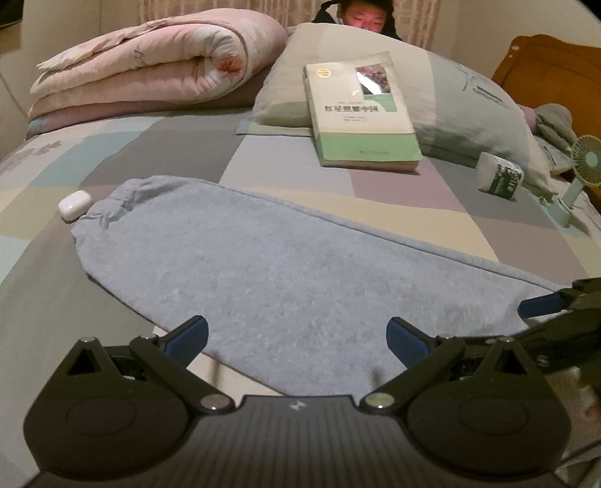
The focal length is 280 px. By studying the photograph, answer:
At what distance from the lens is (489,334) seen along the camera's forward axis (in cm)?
19.7

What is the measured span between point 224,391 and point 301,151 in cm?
36.7

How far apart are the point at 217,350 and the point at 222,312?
0.032 metres

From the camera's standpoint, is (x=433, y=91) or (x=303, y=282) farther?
(x=433, y=91)

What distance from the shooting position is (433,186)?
0.386m

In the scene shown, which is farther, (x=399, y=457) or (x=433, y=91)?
(x=433, y=91)

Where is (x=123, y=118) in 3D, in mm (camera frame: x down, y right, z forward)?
(-356, -456, 573)

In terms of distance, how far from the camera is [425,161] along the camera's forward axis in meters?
0.455

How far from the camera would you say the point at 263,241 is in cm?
26.3

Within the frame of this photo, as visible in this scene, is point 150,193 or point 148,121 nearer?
point 150,193

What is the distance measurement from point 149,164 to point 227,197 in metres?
0.173

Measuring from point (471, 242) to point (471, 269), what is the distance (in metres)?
0.051

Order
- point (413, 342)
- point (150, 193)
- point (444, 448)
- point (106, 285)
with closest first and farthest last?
point (444, 448)
point (413, 342)
point (106, 285)
point (150, 193)

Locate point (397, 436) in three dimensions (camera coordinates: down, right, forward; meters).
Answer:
(0.038, 0.021, 0.047)

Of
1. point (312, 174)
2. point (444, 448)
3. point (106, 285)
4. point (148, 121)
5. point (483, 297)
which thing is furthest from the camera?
point (148, 121)

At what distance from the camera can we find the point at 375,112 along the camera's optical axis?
0.413 meters

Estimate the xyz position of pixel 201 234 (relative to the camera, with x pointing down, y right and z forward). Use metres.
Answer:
(-0.019, -0.093, 0.264)

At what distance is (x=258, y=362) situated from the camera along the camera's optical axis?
0.576ft

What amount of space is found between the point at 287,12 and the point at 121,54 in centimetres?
160.3

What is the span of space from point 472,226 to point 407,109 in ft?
0.830

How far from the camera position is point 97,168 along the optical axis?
364mm

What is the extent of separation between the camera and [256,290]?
0.221m

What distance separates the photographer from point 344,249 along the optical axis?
0.869 ft
